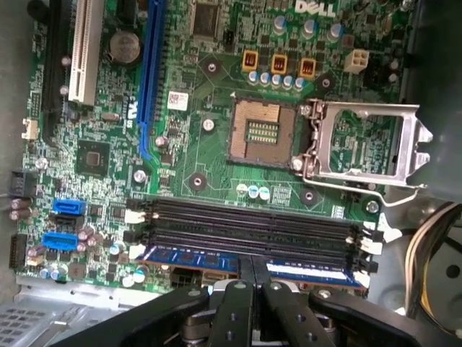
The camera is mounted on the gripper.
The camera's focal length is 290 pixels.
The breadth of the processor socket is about 4 cm.
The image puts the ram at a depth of 17 cm.
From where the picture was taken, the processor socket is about 19 cm away.
